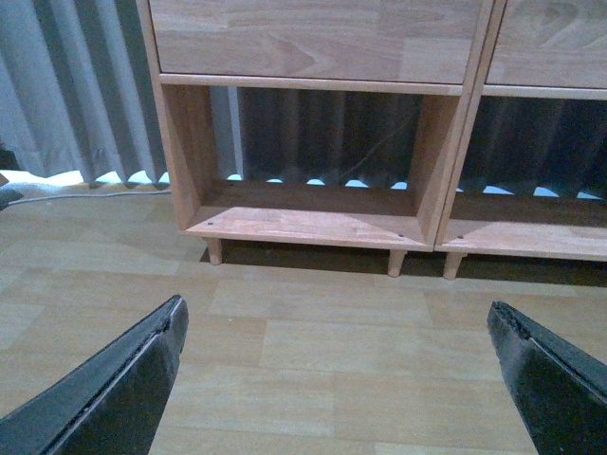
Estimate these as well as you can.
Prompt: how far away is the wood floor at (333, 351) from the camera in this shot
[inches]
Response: ~30.3 inches.

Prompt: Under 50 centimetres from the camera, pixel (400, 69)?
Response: No.

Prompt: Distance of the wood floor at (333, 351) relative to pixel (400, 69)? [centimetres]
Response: ~55.1 centimetres.

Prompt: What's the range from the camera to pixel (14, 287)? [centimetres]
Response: ~90.9 centimetres.

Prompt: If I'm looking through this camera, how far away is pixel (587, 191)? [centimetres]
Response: ~112.7 centimetres.

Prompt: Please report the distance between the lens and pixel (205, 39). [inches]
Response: ~26.2 inches.

